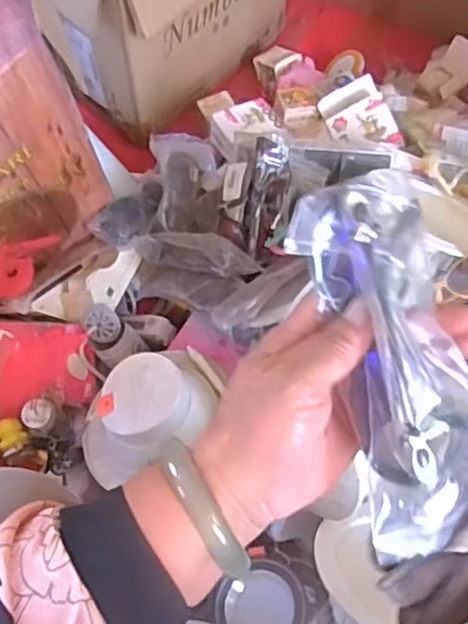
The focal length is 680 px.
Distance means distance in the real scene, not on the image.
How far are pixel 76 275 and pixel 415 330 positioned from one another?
0.606 meters

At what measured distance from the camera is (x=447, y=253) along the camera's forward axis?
28.73 inches

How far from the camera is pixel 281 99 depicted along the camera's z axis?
3.190ft

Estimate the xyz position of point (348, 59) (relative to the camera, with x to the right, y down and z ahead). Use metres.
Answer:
(0.183, -0.404, 1.102)

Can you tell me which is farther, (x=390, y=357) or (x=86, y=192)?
(x=86, y=192)

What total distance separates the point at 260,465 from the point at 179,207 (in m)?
0.638

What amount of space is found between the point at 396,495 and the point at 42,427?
0.617 m

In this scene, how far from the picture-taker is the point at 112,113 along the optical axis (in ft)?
3.421

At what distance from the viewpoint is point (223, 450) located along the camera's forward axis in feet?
1.006

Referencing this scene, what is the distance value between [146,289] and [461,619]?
0.583 metres

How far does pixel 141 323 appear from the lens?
0.866 metres

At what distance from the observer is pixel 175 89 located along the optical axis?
1.064 m

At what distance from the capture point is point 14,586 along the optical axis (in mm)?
294

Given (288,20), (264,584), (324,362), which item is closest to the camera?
(324,362)

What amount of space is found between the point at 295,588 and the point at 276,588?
0.069 feet

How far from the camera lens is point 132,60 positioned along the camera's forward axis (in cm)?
93.3

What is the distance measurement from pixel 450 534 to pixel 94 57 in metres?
0.857

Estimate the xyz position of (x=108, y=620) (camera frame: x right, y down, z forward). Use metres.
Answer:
(-0.055, 0.135, 0.291)

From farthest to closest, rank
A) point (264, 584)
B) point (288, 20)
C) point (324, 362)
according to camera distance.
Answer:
1. point (288, 20)
2. point (264, 584)
3. point (324, 362)

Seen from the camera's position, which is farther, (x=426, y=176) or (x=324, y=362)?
(x=426, y=176)

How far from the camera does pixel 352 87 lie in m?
0.954

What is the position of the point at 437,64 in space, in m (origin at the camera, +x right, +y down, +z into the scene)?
(0.315, -0.383, 1.068)
